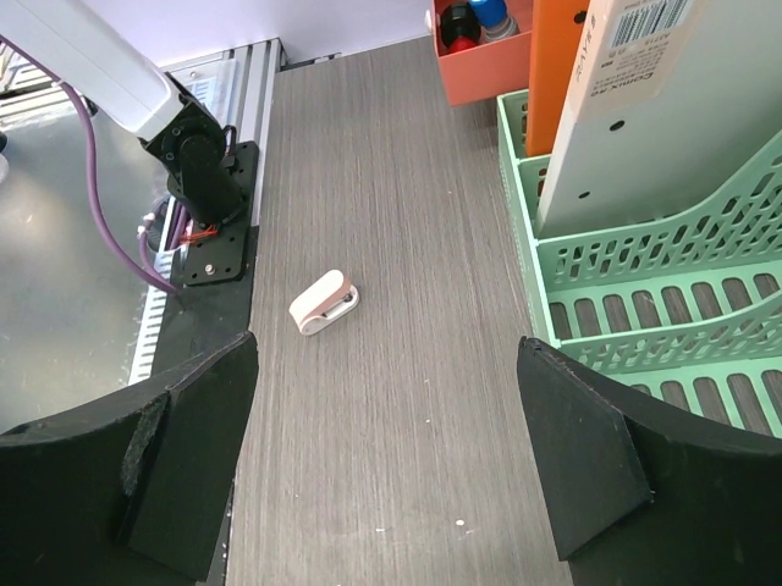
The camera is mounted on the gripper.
The side-to-side move that centers the gripper on the grey-capped blue bottle is 4 inches right.
Right now, the orange folder at (563, 29) is 10 inches from the gripper tips.
The grey-capped blue bottle lies ahead of the gripper tips, along the gripper axis, by 16 inches.
